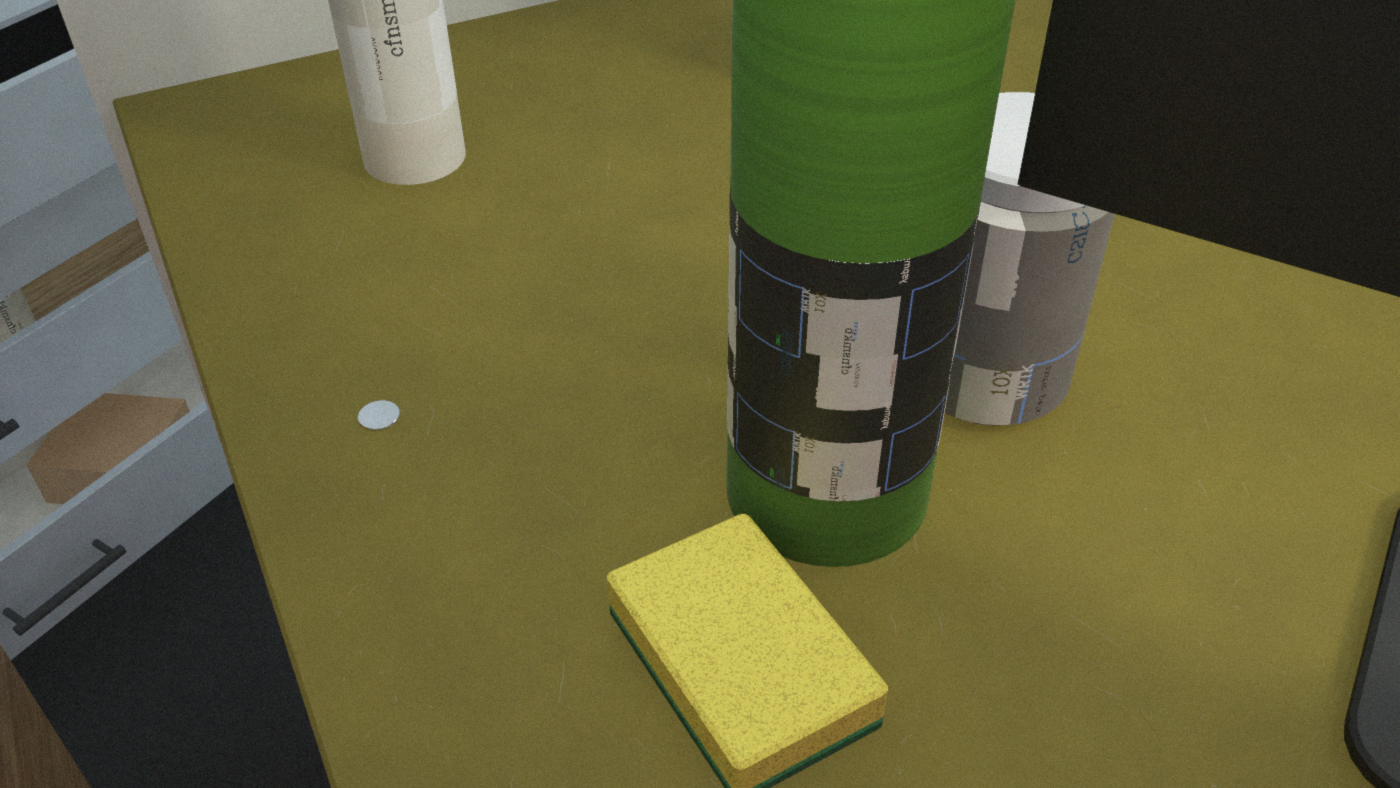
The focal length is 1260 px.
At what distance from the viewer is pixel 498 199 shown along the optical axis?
71.8 centimetres

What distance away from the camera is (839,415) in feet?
1.51

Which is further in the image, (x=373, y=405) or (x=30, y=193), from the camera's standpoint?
(x=30, y=193)

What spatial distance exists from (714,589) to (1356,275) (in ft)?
0.81

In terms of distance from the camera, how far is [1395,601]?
0.49 m

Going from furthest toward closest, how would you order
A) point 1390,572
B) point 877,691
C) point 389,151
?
point 389,151
point 1390,572
point 877,691

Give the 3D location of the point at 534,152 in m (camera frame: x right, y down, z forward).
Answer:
(-0.099, -0.144, 0.754)

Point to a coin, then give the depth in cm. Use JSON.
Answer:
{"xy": [378, 415], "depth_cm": 58.4}

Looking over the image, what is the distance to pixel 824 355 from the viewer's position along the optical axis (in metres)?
0.44

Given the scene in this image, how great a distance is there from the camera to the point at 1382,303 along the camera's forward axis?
64.4 cm

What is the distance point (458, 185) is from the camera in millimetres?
729

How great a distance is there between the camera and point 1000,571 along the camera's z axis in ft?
1.70

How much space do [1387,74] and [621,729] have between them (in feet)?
1.09

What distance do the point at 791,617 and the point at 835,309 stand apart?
120 millimetres

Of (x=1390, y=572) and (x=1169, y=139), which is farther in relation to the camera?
(x=1390, y=572)

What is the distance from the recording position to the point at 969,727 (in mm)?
463

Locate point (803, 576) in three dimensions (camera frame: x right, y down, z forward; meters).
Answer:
(0.042, 0.075, 0.516)

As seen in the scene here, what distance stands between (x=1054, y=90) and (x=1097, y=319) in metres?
0.23
